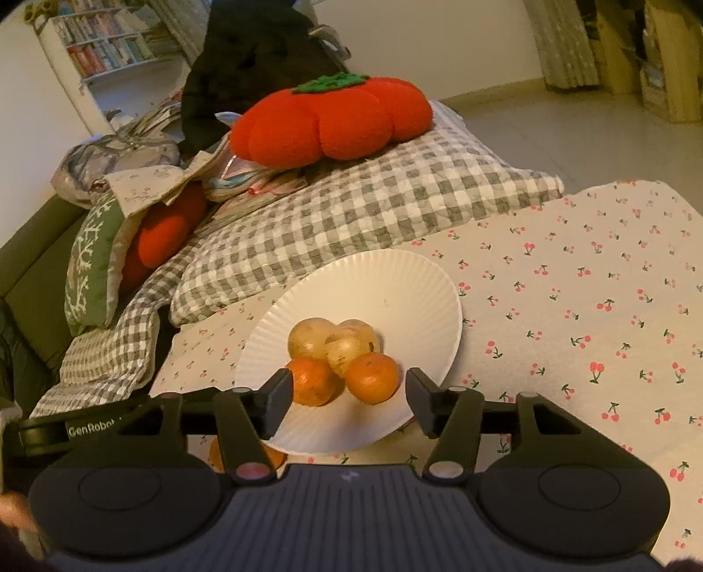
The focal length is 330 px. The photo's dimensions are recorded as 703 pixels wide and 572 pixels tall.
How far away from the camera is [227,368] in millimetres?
377

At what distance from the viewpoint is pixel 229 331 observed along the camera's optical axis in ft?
1.39

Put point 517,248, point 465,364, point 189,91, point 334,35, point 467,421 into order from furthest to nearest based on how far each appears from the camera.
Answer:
point 189,91
point 334,35
point 517,248
point 465,364
point 467,421

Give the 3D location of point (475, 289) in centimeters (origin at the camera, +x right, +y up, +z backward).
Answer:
(12.0, 0.9, -29.5)

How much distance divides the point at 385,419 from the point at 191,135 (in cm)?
112.9

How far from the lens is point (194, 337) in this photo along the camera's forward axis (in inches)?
18.28

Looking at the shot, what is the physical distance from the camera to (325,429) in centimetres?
22.3

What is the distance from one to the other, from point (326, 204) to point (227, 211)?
0.817 feet

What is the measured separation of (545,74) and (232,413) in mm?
2368

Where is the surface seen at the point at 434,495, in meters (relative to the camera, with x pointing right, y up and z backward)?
(0.015, -0.035, -0.049)

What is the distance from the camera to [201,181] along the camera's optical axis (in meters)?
0.66

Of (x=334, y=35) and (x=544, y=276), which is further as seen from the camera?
(x=334, y=35)

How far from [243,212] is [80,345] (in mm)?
551

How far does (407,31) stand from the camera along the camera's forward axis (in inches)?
59.29

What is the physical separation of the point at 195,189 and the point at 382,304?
56.3cm

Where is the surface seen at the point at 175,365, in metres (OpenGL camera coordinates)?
(-0.260, -0.099, -0.436)

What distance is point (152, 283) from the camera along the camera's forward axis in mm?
535

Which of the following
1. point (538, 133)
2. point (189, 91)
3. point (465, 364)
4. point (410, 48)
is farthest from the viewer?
point (410, 48)

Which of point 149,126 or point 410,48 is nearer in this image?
point 149,126

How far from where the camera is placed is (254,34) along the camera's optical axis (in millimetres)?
855

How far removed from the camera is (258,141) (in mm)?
451

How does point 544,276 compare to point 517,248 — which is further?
point 517,248

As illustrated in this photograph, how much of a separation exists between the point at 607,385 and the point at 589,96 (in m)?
2.15
